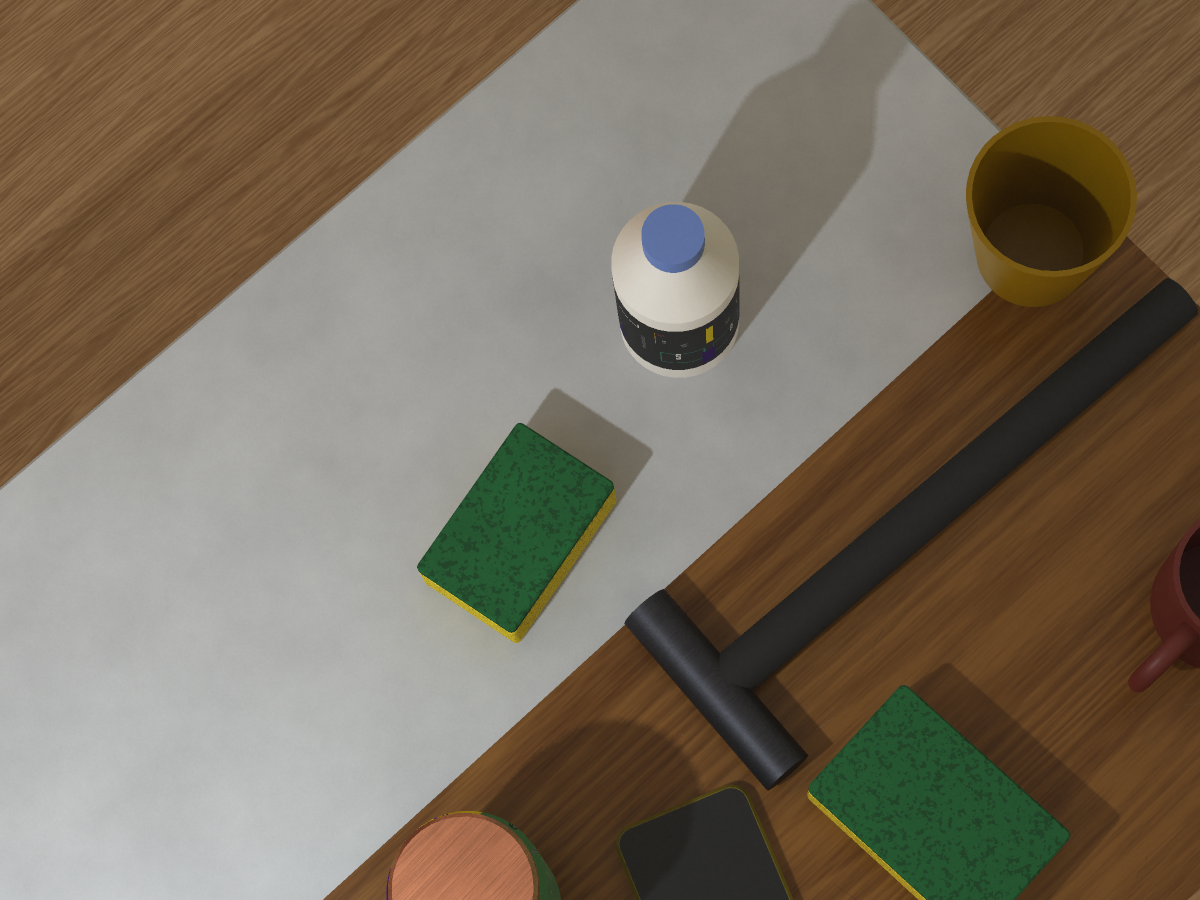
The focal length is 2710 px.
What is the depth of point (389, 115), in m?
2.21
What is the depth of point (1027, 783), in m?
1.35
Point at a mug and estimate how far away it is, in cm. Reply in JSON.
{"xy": [1174, 612], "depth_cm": 131.0}
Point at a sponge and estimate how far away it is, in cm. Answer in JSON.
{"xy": [517, 532], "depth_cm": 135.7}
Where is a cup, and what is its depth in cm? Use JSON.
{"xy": [1047, 207], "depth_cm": 141.7}
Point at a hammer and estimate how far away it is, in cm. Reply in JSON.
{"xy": [887, 544], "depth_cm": 135.5}
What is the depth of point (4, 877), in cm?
136.3
